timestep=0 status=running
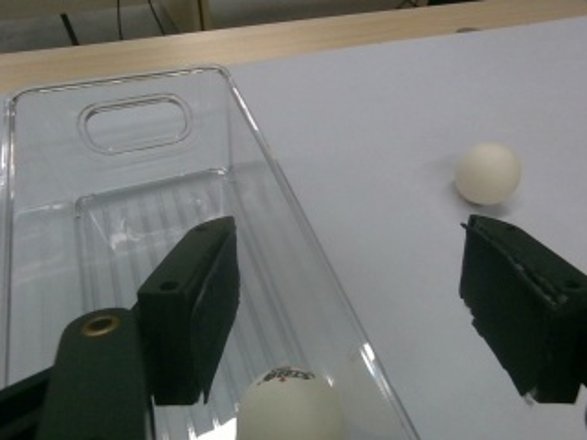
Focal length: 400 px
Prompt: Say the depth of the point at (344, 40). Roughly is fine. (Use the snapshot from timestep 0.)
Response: 427 millimeters.

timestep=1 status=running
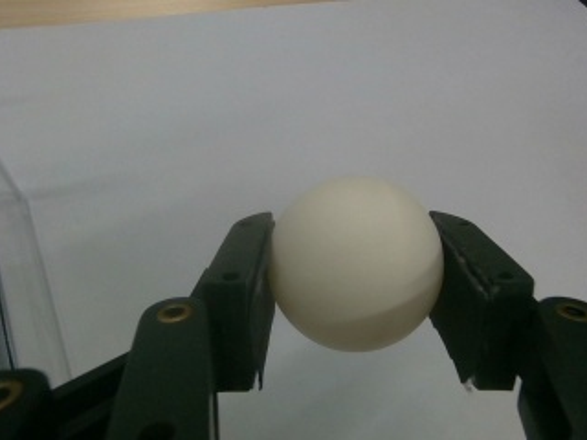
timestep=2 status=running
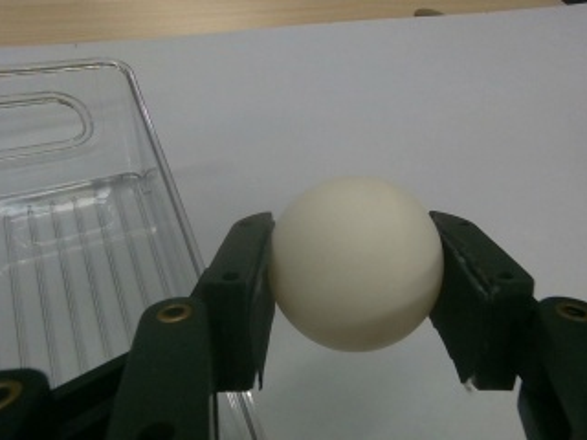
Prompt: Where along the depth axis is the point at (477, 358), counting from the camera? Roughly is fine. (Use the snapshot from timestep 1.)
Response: 63 millimeters.

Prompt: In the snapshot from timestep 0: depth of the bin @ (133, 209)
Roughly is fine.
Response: 239 millimeters.

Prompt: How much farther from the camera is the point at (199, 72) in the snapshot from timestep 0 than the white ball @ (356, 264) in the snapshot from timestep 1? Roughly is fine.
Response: 140 millimeters.

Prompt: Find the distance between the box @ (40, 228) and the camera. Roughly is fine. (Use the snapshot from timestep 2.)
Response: 203 millimeters.

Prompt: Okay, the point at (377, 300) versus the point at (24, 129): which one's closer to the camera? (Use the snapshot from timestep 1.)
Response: The point at (377, 300).

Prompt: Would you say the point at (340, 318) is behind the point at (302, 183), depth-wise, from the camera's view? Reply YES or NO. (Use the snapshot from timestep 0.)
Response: NO.

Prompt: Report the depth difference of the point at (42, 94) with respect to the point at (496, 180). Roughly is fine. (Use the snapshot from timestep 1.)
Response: -42 millimeters.

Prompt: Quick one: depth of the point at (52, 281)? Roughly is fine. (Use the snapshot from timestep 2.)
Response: 190 millimeters.

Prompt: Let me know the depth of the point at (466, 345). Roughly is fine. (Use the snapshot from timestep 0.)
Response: 200 millimeters.

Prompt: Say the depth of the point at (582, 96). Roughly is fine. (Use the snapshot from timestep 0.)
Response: 353 millimeters.

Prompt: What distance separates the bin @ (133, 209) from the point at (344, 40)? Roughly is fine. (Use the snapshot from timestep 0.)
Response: 304 millimeters.

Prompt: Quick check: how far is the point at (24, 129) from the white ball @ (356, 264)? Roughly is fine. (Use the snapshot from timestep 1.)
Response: 212 millimeters.

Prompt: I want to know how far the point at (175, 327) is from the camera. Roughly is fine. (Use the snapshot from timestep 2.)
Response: 68 millimeters.

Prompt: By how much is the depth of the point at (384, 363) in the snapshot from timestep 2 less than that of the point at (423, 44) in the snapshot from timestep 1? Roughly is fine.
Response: 135 millimeters.

